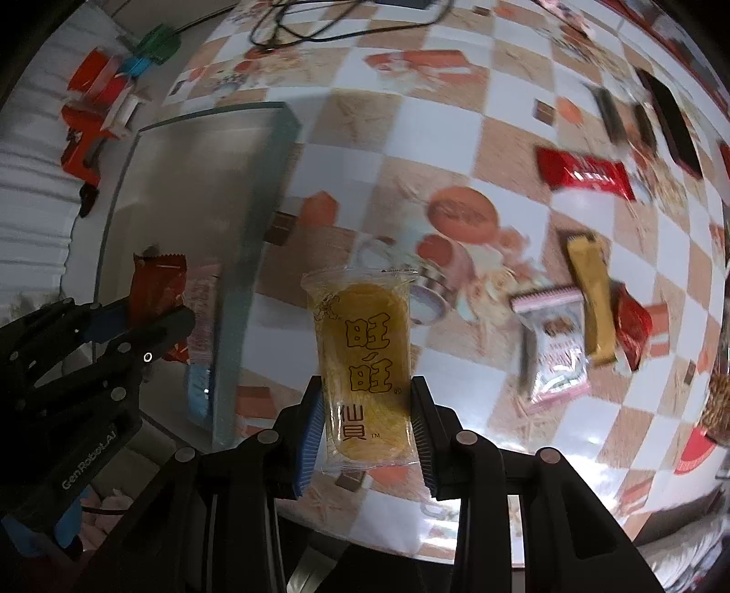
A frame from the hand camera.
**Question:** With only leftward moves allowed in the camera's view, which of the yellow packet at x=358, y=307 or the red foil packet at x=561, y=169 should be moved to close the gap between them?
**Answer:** the red foil packet

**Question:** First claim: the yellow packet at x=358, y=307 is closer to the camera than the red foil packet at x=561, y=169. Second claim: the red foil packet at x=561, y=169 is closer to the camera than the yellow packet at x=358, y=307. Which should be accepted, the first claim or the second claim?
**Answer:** the first claim

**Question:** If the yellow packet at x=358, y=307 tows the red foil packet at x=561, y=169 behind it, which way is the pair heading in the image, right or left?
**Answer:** left

